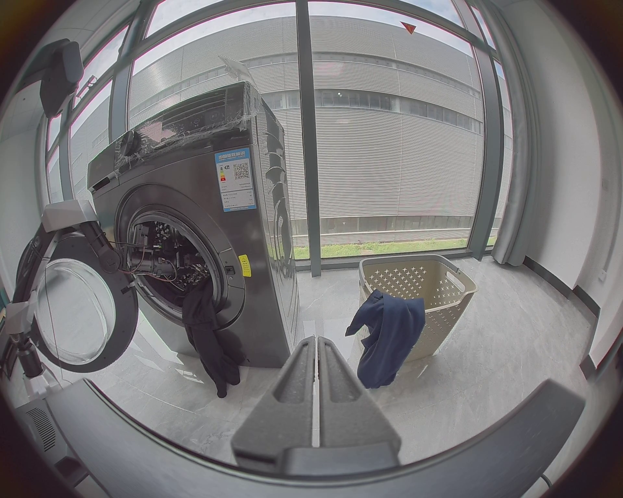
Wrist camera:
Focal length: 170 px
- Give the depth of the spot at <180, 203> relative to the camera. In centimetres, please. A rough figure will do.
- It's about 30 centimetres away.
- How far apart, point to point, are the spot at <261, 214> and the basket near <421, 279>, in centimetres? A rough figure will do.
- They're about 70 centimetres apart.
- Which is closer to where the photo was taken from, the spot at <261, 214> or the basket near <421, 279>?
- That's the spot at <261, 214>.
